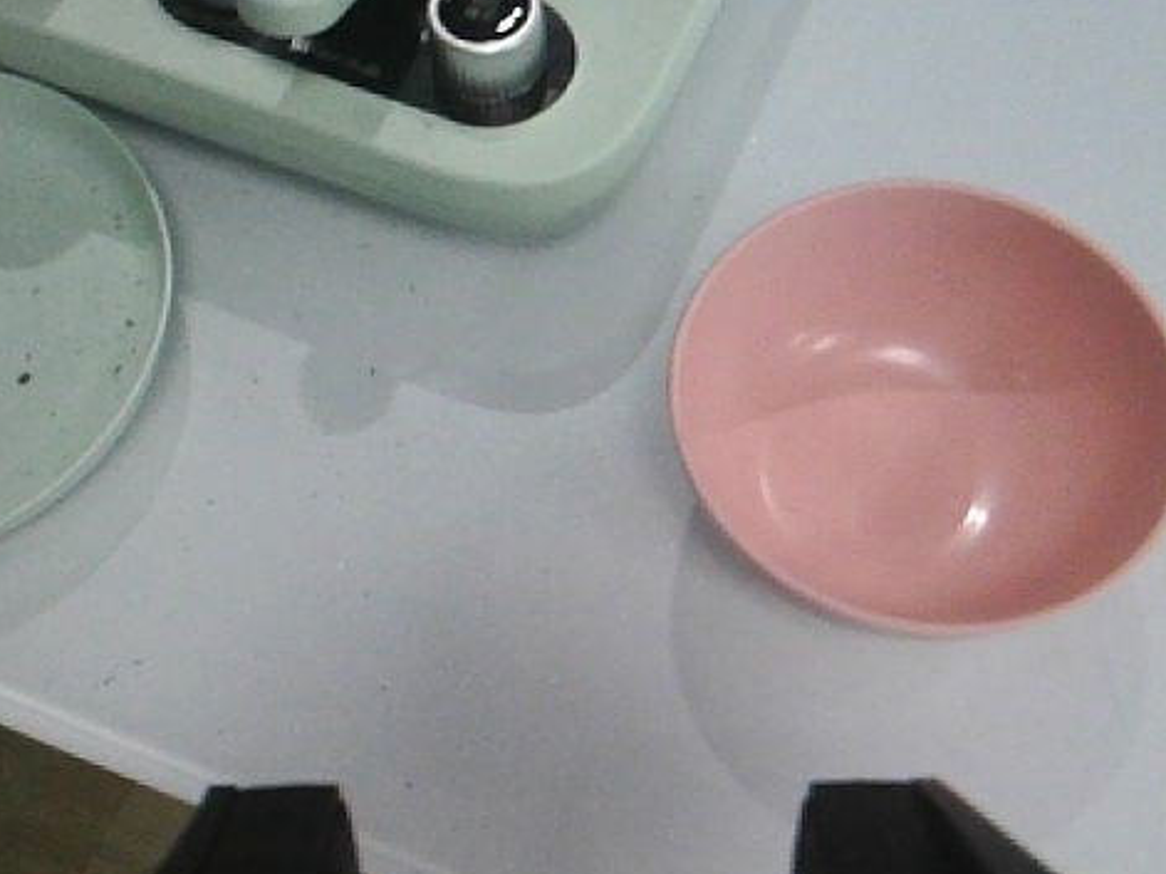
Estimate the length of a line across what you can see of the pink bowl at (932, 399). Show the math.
Actual size ≈ 12.5 cm
Opposite edges: (866, 185), (992, 625)
Size in pixels = √((992 − 866)² + (625 − 185)²) = 458 px
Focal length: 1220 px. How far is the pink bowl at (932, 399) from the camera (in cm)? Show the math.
Depth = focal length × actual size / size in pixels = 1220 × 12.5 / 458 = 33.3 cm
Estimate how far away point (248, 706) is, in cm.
35.3
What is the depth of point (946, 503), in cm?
36.0
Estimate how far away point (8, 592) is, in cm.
36.5
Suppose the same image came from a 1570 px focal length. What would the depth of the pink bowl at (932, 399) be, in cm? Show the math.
Depth = focal length × actual size / size in pixels = 1570 × 12.5 / 458 = 42.8 cm
